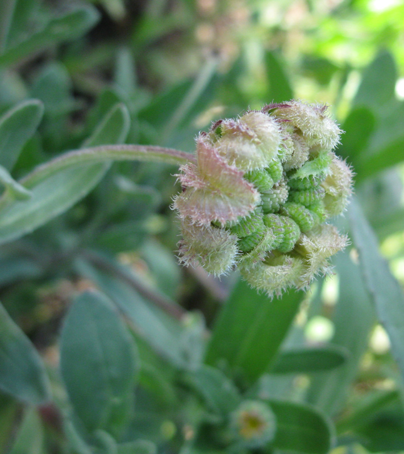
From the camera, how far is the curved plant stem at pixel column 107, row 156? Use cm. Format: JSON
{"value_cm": 10.4}
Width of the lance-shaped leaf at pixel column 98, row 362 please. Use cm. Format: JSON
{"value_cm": 1.4}
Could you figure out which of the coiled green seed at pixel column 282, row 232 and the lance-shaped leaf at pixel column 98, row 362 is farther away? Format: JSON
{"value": "lance-shaped leaf"}
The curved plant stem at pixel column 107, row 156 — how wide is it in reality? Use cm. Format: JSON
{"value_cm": 0.2}
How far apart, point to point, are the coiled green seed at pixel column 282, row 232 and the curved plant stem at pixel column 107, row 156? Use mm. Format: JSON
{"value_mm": 28}
